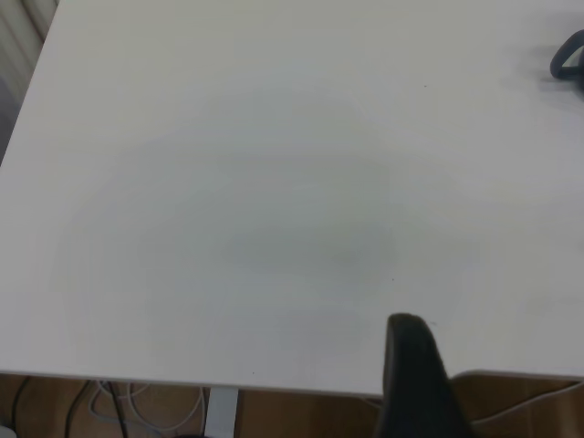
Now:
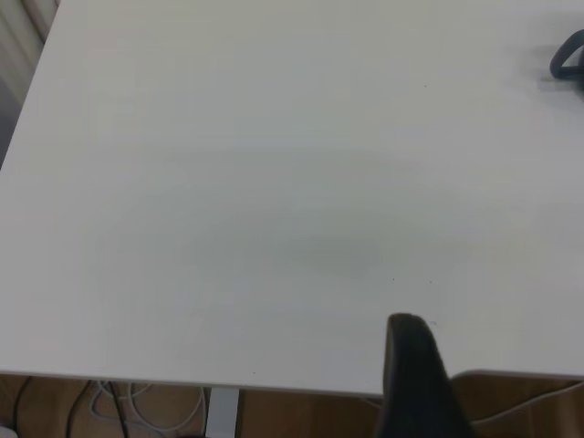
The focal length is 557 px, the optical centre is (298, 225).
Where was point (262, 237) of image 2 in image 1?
[261, 237]
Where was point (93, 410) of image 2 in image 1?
[92, 409]
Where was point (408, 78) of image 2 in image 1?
[408, 78]
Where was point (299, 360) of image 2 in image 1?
[298, 361]
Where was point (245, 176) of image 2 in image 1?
[244, 176]
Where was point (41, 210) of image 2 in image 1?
[40, 209]
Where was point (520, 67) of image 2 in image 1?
[520, 67]
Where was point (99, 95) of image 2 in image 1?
[99, 94]
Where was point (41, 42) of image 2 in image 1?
[41, 41]
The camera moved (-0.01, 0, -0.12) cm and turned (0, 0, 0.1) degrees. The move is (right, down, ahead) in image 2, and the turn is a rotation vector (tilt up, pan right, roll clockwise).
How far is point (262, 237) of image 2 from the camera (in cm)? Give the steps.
Same point in image 1: (261, 237)
Lens distortion: small
Without the rotation = (261, 237) rotated by (0, 0, -0.1) degrees = (261, 237)
Disparity in x = 261 - 262 = -1 px, too small to triangulate
Estimated depth ≈ 51.1 cm
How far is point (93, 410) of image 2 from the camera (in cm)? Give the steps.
Same point in image 1: (92, 409)
Lens distortion: small
Without the rotation = (92, 409) rotated by (0, 0, -0.1) degrees = (92, 409)
Disparity in x = 92 - 93 = -1 px, too small to triangulate
Estimated depth ≈ 120.7 cm
